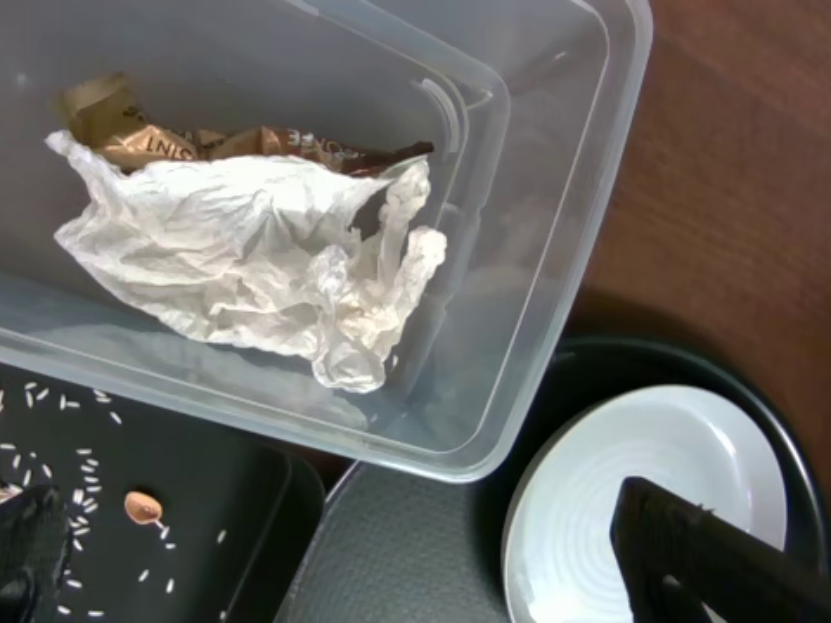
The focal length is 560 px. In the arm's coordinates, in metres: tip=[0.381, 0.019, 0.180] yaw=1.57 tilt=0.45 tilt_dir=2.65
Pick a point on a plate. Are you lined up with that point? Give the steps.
Plate: pixel (669, 433)
Going straight down, the gripper lands at: (262, 362)
Offset right in the image ≈ 0.241 m
Offset up in the image ≈ -0.052 m
Image right, in the arm's axes = (cos(yaw), sin(yaw)) = (cos(1.57), sin(1.57)) = (0.001, 1.000)
Image up, in the arm's axes = (-sin(yaw), cos(yaw)) = (-1.000, 0.001)
Move = offset right * image right + offset up * image up = 0.241 * (0.001, 1.000) + (-0.052) * (-1.000, 0.001) = (0.052, 0.241) m
Target = tip + move = (0.381, 0.019) + (0.052, 0.241) = (0.433, 0.260) m
Distance to move = sqrt(0.052^2 + 0.241^2) = 0.247 m
Lined up (within 0.02 m)? 0.247 >= 0.02, so no
